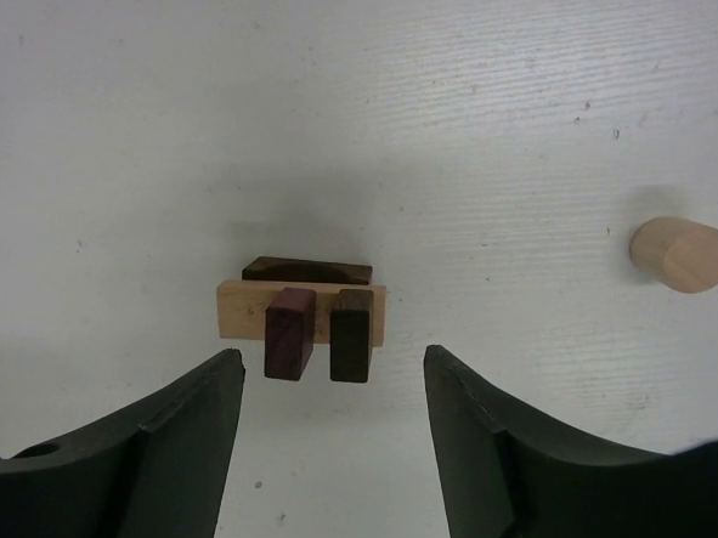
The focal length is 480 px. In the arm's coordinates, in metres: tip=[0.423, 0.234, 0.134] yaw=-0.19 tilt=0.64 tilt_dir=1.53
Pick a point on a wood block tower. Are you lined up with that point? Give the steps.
Wood block tower: at (244, 315)
Going straight down, the gripper lands at: (346, 325)
Offset right in the image ≈ -0.049 m
Offset up in the image ≈ -0.004 m
Image right, in the arm's axes = (cos(yaw), sin(yaw)) = (cos(-0.19), sin(-0.19)) = (0.982, -0.189)
Image up, in the arm's axes = (-sin(yaw), cos(yaw)) = (0.189, 0.982)
Move = offset right × image right + offset up × image up = -0.049 × (0.982, -0.189) + (-0.004) × (0.189, 0.982) = (-0.049, 0.005) m
New position = tip + move = (0.423, 0.234) + (-0.049, 0.005) = (0.374, 0.239) m
Distance to move = √((-0.049)² + 0.005²) = 0.049 m
Lined up (within 0.02 m)? 0.049 ≥ 0.02, so no
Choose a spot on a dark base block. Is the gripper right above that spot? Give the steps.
Dark base block: at (307, 267)
Going straight down, the gripper lands at: (346, 325)
Offset right in the image ≈ -0.027 m
Offset up in the image ≈ 0.011 m
Image right, in the arm's axes = (cos(yaw), sin(yaw)) = (cos(-0.19), sin(-0.19)) = (0.982, -0.189)
Image up, in the arm's axes = (-sin(yaw), cos(yaw)) = (0.189, 0.982)
Move = offset right × image right + offset up × image up = -0.027 × (0.982, -0.189) + 0.011 × (0.189, 0.982) = (-0.024, 0.016) m
New position = tip + move = (0.423, 0.234) + (-0.024, 0.016) = (0.399, 0.250) m
Distance to move = √((-0.024)² + 0.016²) = 0.029 m
Lined up (within 0.02 m)? 0.029 ≥ 0.02, so no
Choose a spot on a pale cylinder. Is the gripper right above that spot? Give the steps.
Pale cylinder: at (680, 254)
Going straight down, the gripper lands at: (346, 325)
Offset right in the image ≈ 0.136 m
Offset up in the image ≈ 0.021 m
Image right, in the arm's axes = (cos(yaw), sin(yaw)) = (cos(-0.19), sin(-0.19)) = (0.982, -0.189)
Image up, in the arm's axes = (-sin(yaw), cos(yaw)) = (0.189, 0.982)
Move = offset right × image right + offset up × image up = 0.136 × (0.982, -0.189) + 0.021 × (0.189, 0.982) = (0.138, -0.005) m
New position = tip + move = (0.423, 0.234) + (0.138, -0.005) = (0.561, 0.229) m
Distance to move = √(0.138² + (-0.005)²) = 0.138 m
Lined up (within 0.02 m)? 0.138 ≥ 0.02, so no
